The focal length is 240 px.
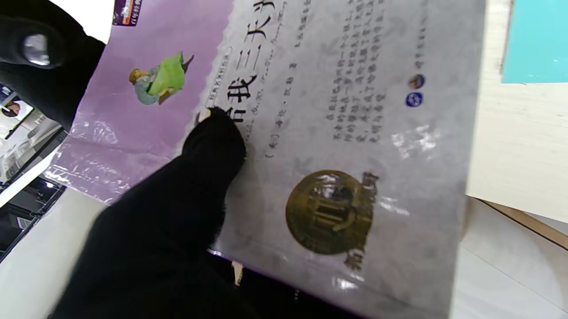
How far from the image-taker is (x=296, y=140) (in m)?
0.096

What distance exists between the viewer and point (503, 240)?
1.340ft

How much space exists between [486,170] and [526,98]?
0.142 meters

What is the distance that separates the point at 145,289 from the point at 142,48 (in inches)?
6.85

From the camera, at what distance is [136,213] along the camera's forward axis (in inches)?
2.30

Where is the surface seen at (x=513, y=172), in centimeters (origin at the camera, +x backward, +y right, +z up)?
(-32.1, 32.4, -1.0)

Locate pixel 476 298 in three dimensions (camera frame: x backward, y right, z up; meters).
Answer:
(-0.378, 0.324, -0.212)

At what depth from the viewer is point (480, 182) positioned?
0.372m

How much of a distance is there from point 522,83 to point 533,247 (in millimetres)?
333

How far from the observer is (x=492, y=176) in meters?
0.349

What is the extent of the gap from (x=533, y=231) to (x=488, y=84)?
0.336 metres

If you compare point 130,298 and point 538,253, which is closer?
point 130,298

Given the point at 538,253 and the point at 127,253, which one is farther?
the point at 538,253

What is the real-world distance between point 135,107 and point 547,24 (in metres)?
0.316

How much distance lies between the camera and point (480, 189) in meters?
0.386

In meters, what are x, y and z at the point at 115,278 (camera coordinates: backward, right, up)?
(-0.048, -0.031, -0.023)

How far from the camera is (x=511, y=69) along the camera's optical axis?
0.222 metres

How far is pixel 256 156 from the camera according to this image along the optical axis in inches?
4.15

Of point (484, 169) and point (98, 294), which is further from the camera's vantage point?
point (484, 169)

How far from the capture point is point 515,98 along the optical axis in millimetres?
242

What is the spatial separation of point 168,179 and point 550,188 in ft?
1.510
